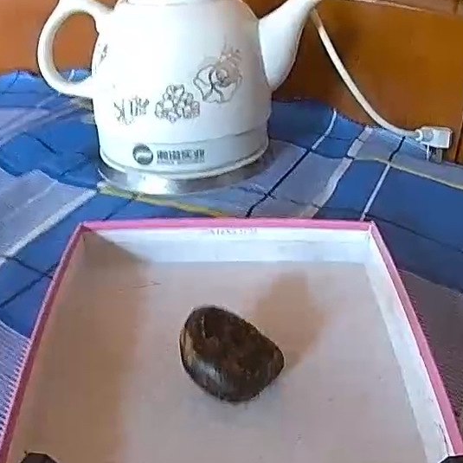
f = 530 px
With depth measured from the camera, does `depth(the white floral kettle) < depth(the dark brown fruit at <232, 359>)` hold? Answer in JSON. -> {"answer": "no"}
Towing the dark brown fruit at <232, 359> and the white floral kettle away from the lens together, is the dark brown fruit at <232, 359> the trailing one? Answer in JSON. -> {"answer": "yes"}
